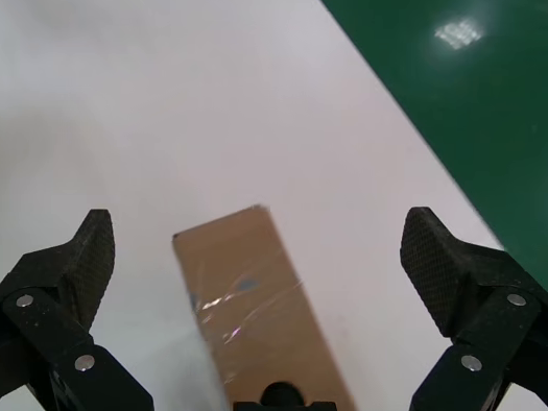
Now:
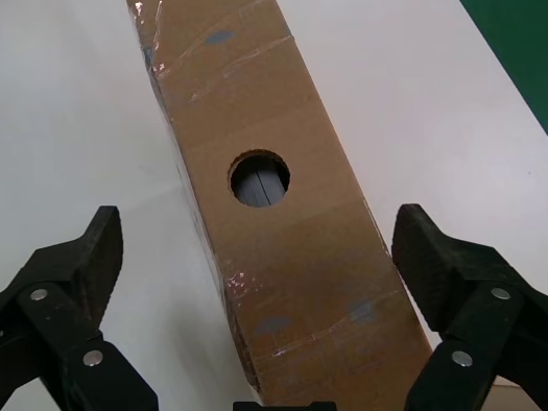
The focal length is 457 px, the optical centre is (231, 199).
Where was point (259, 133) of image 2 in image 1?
[280, 366]
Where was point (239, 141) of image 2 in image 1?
[265, 373]
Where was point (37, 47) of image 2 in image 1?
[66, 203]
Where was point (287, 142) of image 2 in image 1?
[301, 374]
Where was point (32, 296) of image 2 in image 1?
on the gripper
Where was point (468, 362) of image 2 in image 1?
on the gripper
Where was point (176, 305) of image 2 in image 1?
out of view
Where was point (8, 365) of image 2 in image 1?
on the gripper
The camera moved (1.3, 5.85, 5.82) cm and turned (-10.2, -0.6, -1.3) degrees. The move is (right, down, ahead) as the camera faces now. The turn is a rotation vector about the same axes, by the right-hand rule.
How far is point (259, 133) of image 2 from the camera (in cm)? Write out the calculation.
Match in image 1: (280, 366)
Lens distortion: small
With the camera's turn undone = (280, 366) rotated by (10.2, 0.6, 1.3) degrees = (280, 280)
Parallax in y = 280 − 133 = 147 px
Pixels from centre = 280 − 199 = 81 px
Depth = (focal length × move down − pixels from centre × move ahead) / parallax = (457 × 5.85 − 81 × 5.82) / 147 = (2673.45 − 471.42) / 147 = 2202.03 / 147 = 15.0 cm
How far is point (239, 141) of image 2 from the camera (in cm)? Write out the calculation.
Match in image 1: (265, 373)
Lens distortion: small
With the camera's turn undone = (265, 373) rotated by (10.2, 0.6, 1.3) degrees = (265, 286)
Parallax in y = 286 − 141 = 145 px
Pixels from centre = 286 − 199 = 87 px
Depth = (focal length × move down − pixels from centre × move ahead) / parallax = (457 × 5.85 − 87 × 5.82) / 145 = (2673.45 − 506.34) / 145 = 2167.11 / 145 = 14.9 cm
